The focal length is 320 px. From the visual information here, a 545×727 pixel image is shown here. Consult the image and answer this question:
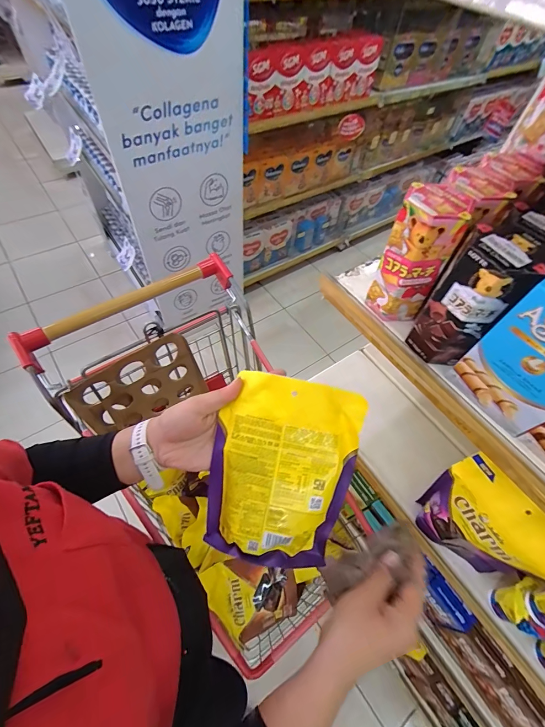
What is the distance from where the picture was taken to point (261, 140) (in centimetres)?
132.4

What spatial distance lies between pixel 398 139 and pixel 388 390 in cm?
178.0

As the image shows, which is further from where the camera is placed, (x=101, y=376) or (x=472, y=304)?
(x=101, y=376)

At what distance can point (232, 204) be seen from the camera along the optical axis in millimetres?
1285

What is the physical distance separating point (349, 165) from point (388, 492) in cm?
165.4

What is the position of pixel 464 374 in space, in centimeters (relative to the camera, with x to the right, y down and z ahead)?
(19.7, 1.2, 33.1)

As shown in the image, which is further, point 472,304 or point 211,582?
point 211,582

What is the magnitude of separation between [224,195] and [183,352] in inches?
33.11

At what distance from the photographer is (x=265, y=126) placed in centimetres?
128.5

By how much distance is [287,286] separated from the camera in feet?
6.742

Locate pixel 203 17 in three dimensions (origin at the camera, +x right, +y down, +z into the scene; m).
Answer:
(-0.183, -0.921, 0.858)

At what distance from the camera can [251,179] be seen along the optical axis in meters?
1.415

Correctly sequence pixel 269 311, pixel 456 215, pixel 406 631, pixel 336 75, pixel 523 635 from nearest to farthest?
pixel 456 215, pixel 406 631, pixel 523 635, pixel 336 75, pixel 269 311

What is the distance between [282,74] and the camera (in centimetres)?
118.4

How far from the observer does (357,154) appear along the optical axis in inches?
64.04

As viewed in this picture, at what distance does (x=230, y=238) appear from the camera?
4.605ft

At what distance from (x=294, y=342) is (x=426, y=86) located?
1428 mm

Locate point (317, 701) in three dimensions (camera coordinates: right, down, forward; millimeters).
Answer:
(42, 312, 298)

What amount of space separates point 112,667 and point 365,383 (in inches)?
23.39

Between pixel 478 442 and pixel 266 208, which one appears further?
pixel 266 208

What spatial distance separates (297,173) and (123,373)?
4.426 feet

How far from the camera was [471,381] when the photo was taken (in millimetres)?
327

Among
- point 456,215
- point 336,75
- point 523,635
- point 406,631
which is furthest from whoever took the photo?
point 336,75
